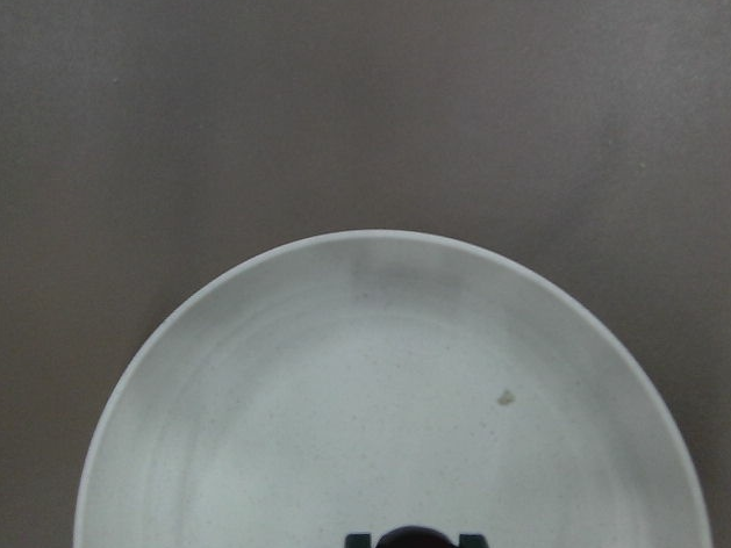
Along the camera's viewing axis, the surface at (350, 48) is 0.22 m out.
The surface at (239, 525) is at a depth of 0.19 m.
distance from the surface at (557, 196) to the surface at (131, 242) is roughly 0.17 m
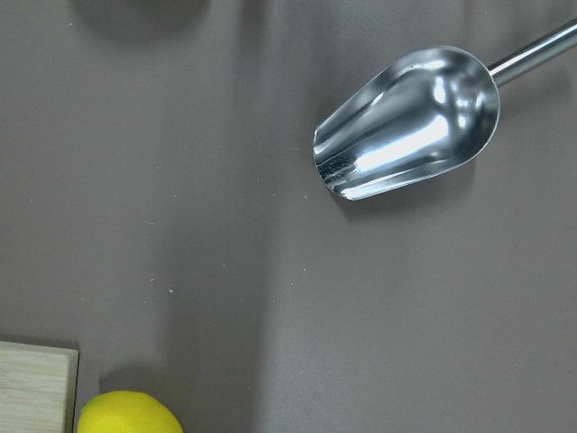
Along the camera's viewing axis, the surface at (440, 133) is 0.33 m out.
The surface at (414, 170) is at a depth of 0.33 m.
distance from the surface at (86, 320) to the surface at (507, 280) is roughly 0.36 m
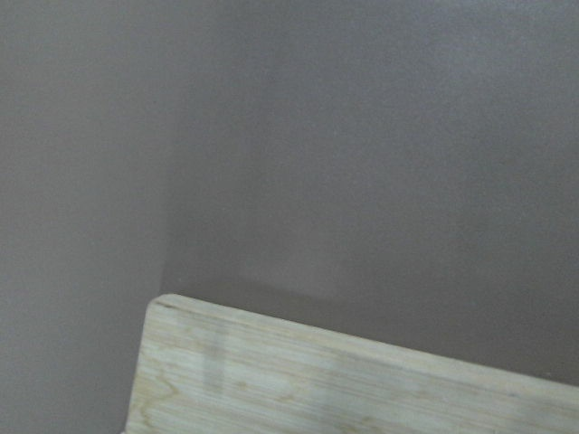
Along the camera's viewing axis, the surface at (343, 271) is 0.18 m out.
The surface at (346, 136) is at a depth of 0.18 m.
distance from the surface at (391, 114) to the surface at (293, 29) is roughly 0.06 m
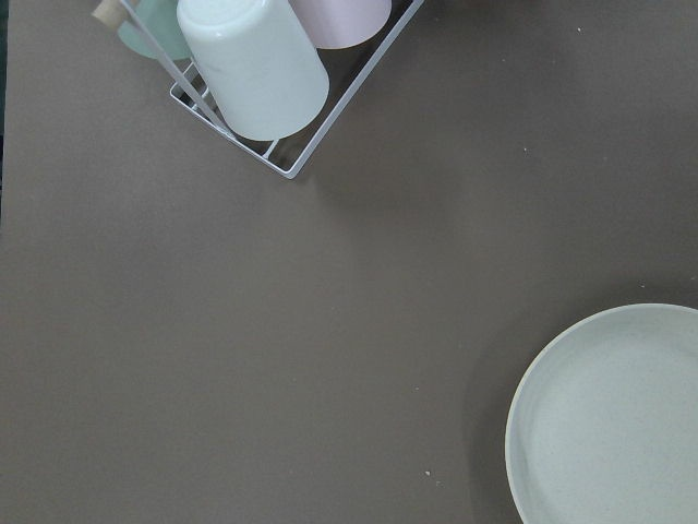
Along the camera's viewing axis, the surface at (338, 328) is 0.40 m out.
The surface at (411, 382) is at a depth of 0.38 m.
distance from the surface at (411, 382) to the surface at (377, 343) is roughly 0.04 m
